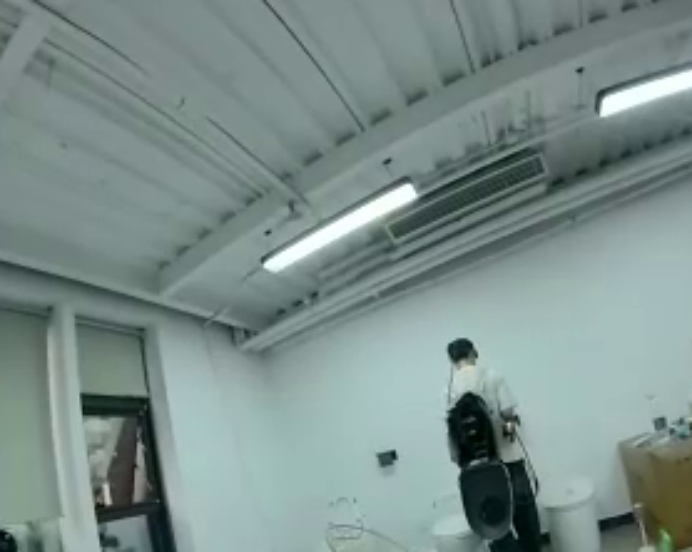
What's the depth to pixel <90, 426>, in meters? About 2.185 m.
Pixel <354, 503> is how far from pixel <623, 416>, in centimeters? About 241.1 cm.
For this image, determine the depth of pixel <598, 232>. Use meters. Its depth is about 3.224 m.
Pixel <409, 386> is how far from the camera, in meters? 3.404 m or so.
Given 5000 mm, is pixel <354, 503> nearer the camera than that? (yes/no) yes
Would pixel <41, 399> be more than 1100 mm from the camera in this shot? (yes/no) yes
